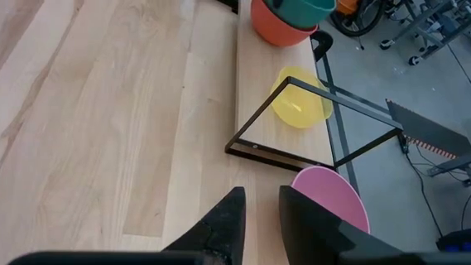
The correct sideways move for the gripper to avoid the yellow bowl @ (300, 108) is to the left.
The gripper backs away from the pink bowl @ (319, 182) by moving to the left.
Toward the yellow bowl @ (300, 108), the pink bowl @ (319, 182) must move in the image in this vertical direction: up.
